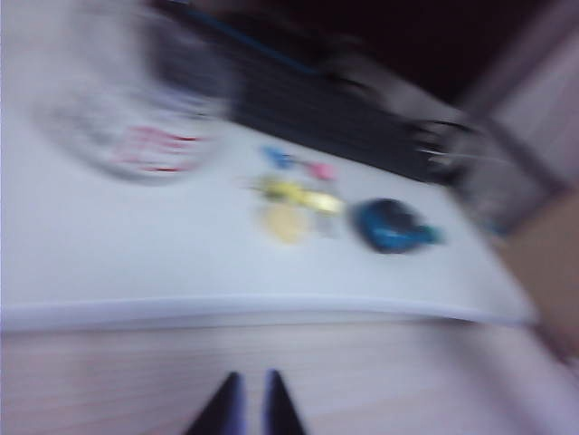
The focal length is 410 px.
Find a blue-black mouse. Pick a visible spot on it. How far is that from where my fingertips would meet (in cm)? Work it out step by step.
Where the fingertips would meet: at (257, 383), depth ≈ 9.5 cm
Blue-black mouse: at (384, 222), depth ≈ 36.8 cm
Forward = object depth - fingertip depth = 36.8 - 9.5 = 27.3 cm
Right of the fingertips ≈ 8.8 cm
Down from the fingertips ≈ -3.4 cm
Total distance = sqrt(forward^2 + right^2 + down^2) = sqrt(27.3^2 + 8.8^2 + (-3.4)^2) = 28.9 cm
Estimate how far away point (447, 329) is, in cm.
47.1
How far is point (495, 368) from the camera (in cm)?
47.7
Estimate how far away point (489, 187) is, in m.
0.819
